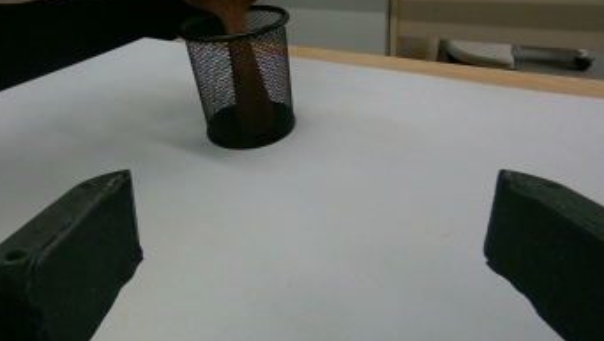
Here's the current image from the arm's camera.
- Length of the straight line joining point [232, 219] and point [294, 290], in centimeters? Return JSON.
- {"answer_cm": 7.1}
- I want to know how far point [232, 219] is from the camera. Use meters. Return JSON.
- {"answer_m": 0.253}
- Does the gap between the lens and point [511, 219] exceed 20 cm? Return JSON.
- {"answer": false}
